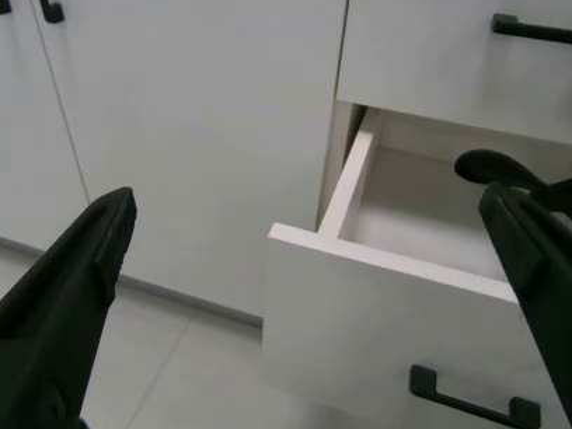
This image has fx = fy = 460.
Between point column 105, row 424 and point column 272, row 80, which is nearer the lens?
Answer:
point column 272, row 80
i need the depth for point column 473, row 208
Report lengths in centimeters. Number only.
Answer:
66.2
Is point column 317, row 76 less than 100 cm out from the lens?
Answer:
yes
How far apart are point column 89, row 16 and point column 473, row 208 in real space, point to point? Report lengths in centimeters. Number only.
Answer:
56.1
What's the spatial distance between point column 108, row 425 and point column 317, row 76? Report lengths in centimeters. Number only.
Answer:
62.9
